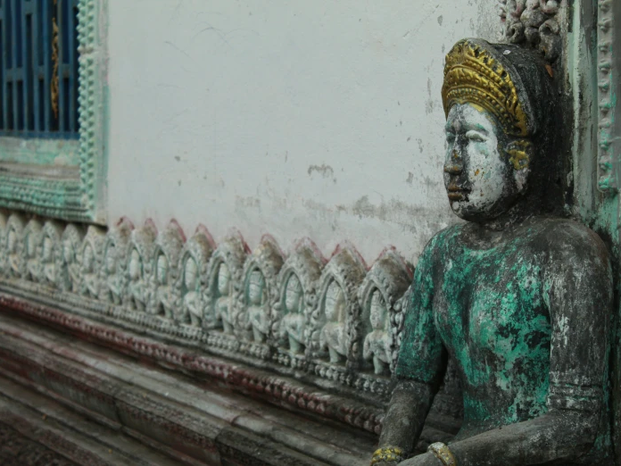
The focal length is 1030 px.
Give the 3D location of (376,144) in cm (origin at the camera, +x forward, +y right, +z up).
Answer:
(306, 20, 26)

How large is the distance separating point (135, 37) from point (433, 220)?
1935 millimetres

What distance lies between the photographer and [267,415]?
3398 mm

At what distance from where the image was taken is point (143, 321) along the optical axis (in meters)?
4.19

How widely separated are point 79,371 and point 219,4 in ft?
5.43

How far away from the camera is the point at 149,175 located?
4.24m

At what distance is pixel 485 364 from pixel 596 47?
744 millimetres

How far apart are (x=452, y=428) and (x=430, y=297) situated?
0.42m

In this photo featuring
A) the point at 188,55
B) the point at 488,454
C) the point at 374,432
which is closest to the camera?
the point at 488,454

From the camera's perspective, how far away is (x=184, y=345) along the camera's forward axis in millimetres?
3949

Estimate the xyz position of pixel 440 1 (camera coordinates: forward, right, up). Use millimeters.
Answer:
(2782, 350, 625)

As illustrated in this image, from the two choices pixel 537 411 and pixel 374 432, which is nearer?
pixel 537 411

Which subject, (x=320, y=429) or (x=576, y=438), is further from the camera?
(x=320, y=429)

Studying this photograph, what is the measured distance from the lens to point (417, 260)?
2.92 metres

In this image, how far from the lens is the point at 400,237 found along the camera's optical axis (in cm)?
299

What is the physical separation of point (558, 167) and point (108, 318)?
2.58 metres

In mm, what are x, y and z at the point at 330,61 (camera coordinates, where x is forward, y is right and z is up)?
(3222, 63, 536)

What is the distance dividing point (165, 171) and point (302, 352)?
1.14 meters

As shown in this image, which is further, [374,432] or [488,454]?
[374,432]

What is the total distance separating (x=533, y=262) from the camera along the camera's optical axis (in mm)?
2221

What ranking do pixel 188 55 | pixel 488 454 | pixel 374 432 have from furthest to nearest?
1. pixel 188 55
2. pixel 374 432
3. pixel 488 454

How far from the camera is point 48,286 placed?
4.92 metres

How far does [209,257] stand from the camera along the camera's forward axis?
151 inches
